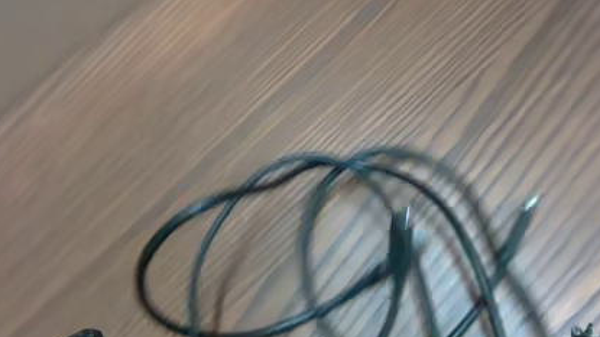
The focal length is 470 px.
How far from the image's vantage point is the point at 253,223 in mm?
291

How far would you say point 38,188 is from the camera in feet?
1.148

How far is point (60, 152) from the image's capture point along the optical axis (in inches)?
14.11

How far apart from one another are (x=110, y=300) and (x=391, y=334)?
17.4 centimetres

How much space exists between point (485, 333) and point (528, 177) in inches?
3.56

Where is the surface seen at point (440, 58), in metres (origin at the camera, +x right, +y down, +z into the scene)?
(0.092, -0.071, 0.302)

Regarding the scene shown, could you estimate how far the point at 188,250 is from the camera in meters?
0.295

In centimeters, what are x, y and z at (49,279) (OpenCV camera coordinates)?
(-16.1, 7.3, 31.5)

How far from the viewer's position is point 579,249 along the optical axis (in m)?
0.232

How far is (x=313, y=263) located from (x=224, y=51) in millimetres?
176

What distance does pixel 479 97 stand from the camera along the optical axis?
0.284 meters

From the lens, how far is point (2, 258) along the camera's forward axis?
1.096 feet

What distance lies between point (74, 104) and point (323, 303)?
0.250m

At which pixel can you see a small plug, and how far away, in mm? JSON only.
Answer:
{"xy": [528, 210], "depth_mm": 247}

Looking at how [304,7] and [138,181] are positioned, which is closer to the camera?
[138,181]

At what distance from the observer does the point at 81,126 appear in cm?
36.3

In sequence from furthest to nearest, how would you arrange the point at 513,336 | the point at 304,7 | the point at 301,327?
the point at 304,7
the point at 301,327
the point at 513,336

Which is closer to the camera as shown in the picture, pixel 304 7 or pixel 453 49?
pixel 453 49

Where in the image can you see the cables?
[340, 276]
